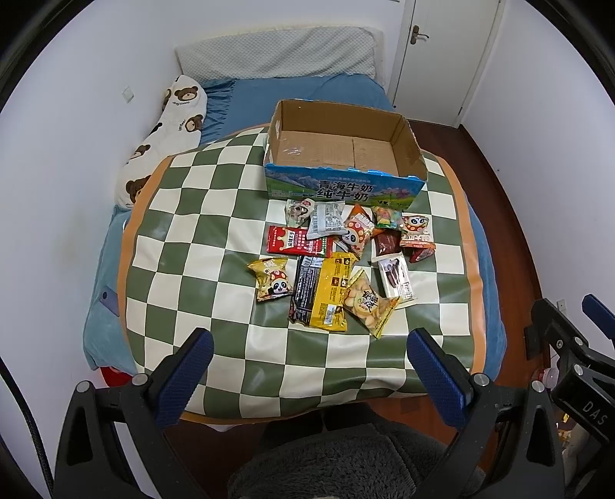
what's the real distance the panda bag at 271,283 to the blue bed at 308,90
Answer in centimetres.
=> 141.9 cm
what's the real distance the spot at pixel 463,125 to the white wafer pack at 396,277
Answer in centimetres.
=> 244.8 cm
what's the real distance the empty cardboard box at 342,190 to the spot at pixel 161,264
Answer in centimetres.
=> 41.5 cm
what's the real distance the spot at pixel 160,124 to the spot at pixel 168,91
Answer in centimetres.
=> 33.4 cm
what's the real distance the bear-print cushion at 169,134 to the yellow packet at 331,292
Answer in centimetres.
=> 125.3 cm
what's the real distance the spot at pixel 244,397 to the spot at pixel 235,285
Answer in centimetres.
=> 22.0 cm
